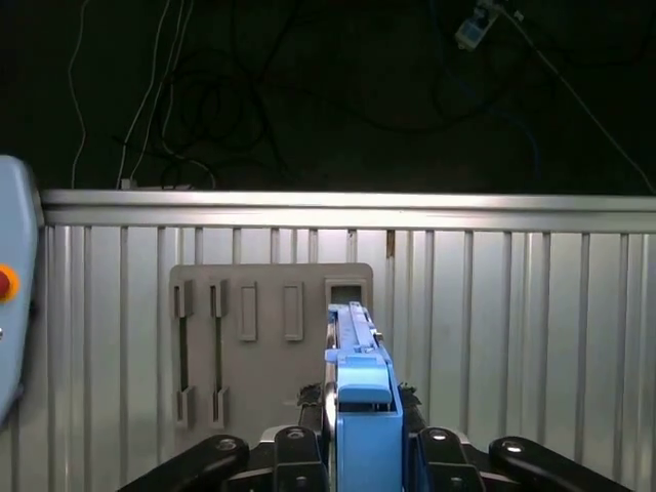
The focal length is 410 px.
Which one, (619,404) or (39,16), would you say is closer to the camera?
(619,404)

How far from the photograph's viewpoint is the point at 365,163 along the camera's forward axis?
1.242 m

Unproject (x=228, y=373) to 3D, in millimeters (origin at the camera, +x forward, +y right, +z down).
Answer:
(414, -102, 125)

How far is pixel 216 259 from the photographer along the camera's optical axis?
420mm

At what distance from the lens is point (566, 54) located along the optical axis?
1217 millimetres

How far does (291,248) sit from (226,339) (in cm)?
11.4

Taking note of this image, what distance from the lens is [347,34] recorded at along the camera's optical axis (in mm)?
1222

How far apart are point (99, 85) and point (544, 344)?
1.421 m

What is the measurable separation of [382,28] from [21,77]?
1158 millimetres

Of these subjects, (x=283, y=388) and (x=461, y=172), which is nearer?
(x=283, y=388)

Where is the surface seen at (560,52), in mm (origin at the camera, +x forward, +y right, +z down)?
(1217, 705, -602)

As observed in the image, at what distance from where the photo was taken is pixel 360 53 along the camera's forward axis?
1.225 metres

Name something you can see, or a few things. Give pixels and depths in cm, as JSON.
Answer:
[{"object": "disk", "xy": [331, 410], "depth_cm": 13.7}, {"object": "grey fixture plate", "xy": [272, 350], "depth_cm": 41.1}]

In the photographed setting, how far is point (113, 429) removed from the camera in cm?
42.7

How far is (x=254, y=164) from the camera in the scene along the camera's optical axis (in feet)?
4.109

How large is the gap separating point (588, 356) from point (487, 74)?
41.64 inches

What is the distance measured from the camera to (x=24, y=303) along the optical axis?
0.390m

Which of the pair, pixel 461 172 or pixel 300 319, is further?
pixel 461 172
